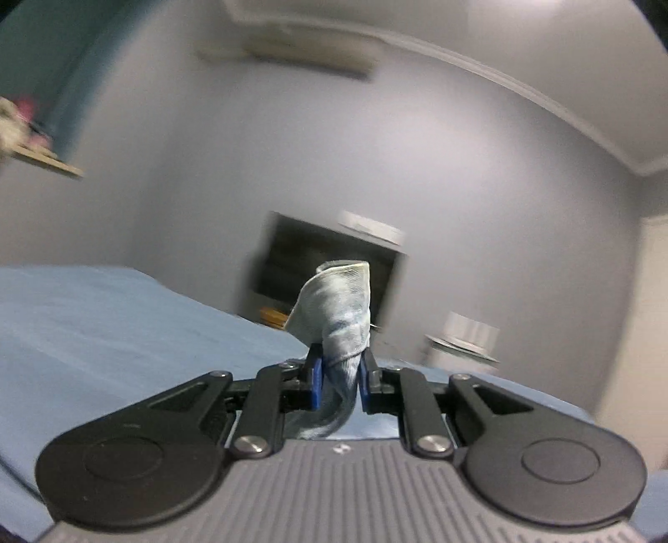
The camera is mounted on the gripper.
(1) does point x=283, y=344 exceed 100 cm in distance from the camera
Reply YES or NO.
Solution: NO
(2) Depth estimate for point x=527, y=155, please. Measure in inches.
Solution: 74.0 in.
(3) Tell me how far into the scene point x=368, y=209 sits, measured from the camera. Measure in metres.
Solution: About 1.899 m.
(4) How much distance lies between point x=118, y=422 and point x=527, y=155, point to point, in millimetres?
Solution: About 2503 mm, straight-line.
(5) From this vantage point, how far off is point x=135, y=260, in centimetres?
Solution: Looks like 186.0 cm.
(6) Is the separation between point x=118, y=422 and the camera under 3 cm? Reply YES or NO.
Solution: NO
